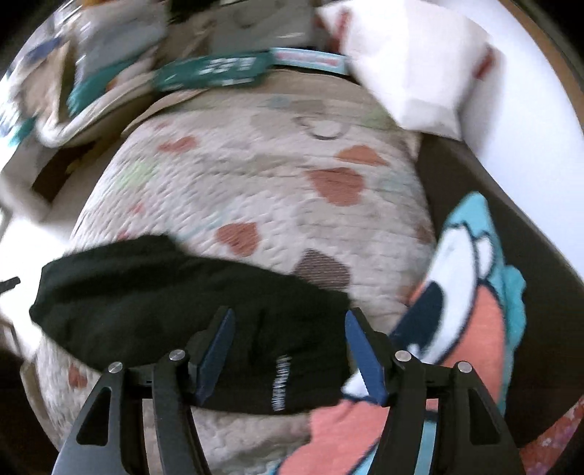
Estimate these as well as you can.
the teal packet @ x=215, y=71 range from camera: 0.408m
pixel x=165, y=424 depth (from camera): 0.042m
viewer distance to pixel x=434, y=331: 0.177m
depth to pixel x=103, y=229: 0.285m
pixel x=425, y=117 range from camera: 0.343m
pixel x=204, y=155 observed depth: 0.358m
